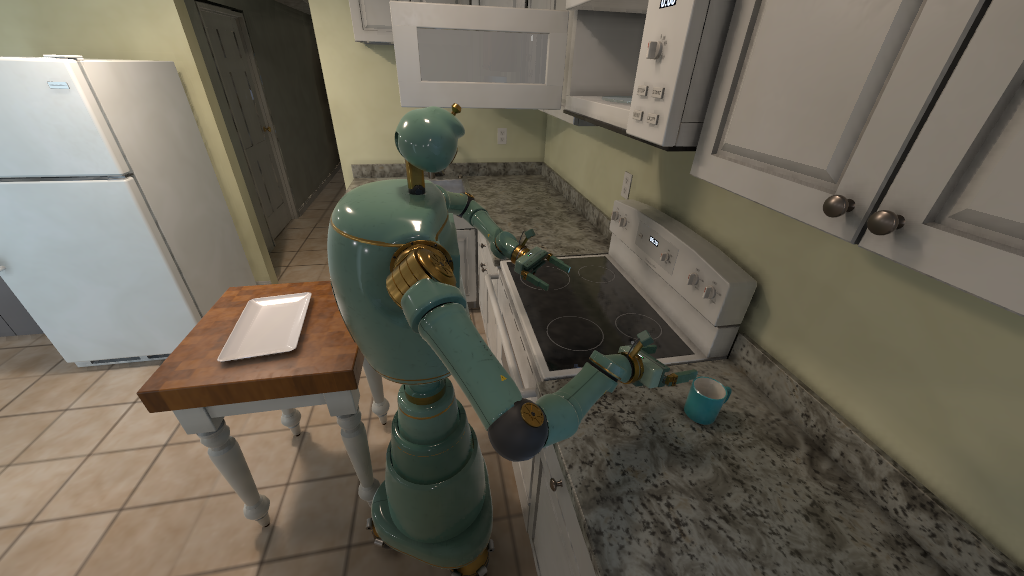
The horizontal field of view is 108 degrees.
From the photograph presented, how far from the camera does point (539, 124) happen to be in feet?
9.44

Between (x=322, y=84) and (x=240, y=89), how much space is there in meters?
2.90

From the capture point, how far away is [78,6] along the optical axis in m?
2.09

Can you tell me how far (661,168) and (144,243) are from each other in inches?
101.55

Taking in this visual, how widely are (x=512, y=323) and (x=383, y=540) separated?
0.91m

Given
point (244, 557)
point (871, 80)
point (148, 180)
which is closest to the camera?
point (871, 80)

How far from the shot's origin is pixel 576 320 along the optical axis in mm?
1310

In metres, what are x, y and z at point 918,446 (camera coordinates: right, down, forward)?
(0.780, 0.304, 0.717)

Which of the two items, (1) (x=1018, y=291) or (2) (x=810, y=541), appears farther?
(2) (x=810, y=541)

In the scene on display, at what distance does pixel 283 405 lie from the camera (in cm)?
121.9

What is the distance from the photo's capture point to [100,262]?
1.97 meters

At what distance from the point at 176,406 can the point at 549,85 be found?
1575mm

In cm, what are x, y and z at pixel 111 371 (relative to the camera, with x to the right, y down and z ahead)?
(-244.7, 51.0, 228.4)

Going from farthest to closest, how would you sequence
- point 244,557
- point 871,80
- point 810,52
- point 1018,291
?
point 244,557, point 810,52, point 871,80, point 1018,291

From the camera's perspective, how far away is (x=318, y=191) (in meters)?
5.36

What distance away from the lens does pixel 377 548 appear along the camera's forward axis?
58.94 inches

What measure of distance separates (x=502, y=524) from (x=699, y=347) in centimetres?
110.9

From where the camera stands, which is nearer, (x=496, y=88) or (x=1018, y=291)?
(x=1018, y=291)

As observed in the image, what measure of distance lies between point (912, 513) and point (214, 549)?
217.2 cm

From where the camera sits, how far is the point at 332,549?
1489mm

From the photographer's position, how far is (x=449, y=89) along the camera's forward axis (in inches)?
51.41

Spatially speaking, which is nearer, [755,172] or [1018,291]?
[1018,291]

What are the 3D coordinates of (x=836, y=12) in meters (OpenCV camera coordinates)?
(0.437, -0.371, 0.504)
